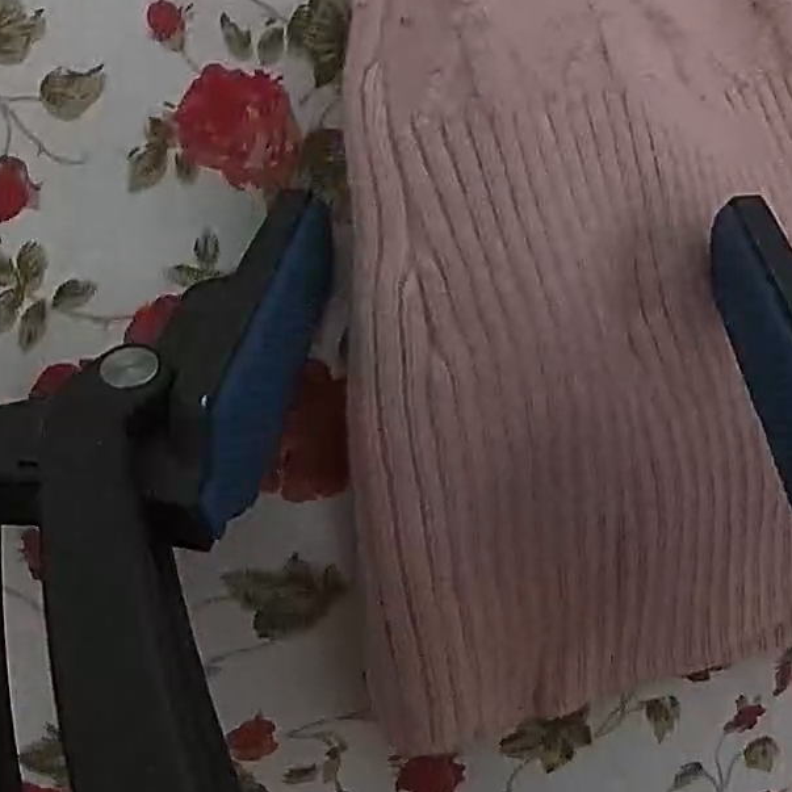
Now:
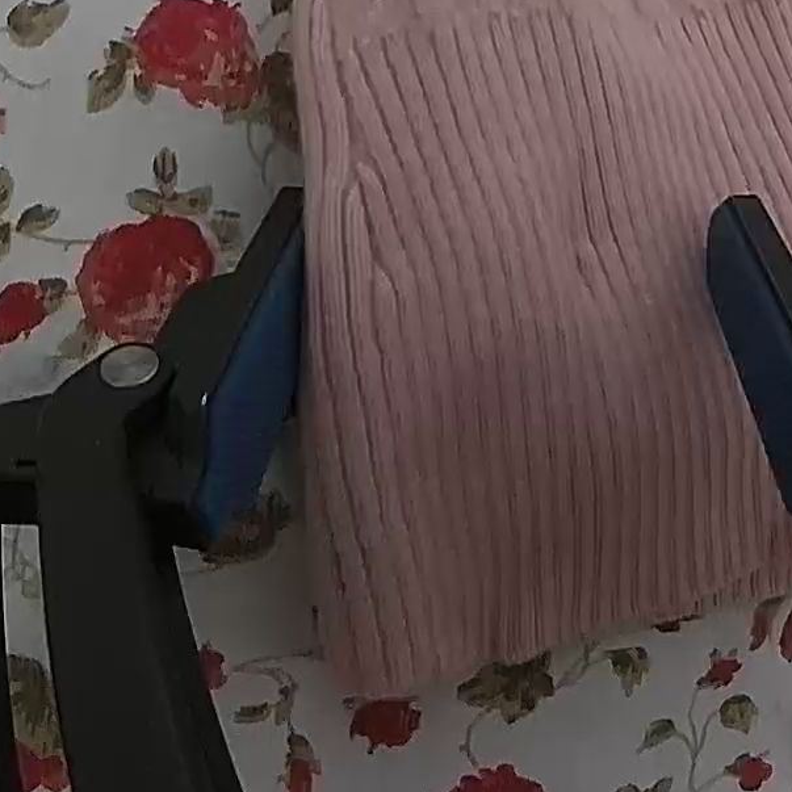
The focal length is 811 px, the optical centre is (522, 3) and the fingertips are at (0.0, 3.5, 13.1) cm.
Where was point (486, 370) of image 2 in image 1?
[539, 445]
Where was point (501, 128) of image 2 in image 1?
[558, 209]
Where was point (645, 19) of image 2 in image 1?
[692, 91]
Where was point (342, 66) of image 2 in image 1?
[398, 147]
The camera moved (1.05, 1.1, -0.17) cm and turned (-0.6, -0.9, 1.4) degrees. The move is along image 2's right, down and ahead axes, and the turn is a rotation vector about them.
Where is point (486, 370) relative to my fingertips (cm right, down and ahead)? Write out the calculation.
Match in image 1: (539, 445)
Lens distortion: too large to triangulate
Depth by eye: about 9.8 cm
Right of the camera: about -0.5 cm
Down from the camera: about 4.8 cm
From the fingertips = (right, down, depth) - fingertips = (-0.5, 4.8, 9.8) - (0.0, 3.5, 13.1) = (-0.5, 1.3, -3.3) cm
Between the fingers? maybe
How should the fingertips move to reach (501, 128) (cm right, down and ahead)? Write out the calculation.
Match in image 1: (558, 209)
Lens distortion: small
With the camera's turn undone = (558, 209) rotated by (0.6, 0.9, -1.4) degrees = (576, 199)
Shift in x = 576 - 501 = 75 px
Pixels from centre = 576 - 522 = 54 px
Depth = (focal length * move right - pixels from centre * move ahead) / shift = (811 * 1.05 - 54 * (-0.17)) / 75 = (851.55 - (-9.18)) / 75 = 860.73 / 75 = 11.5 cm
Right of the camera = (x - centre x) * depth / focal length = (501 - 522) * 11.5 / 811 = -0.3 cm
Down from the camera = (y - centre y) * depth / focal length = (128 - 3) * 11.5 / 811 = 1.8 cm
From the fingertips = (right, down, depth) - fingertips = (-0.3, 1.8, 11.5) - (0.0, 3.5, 13.1) = (-0.3, -1.7, -1.6) cm
Between the fingers? no
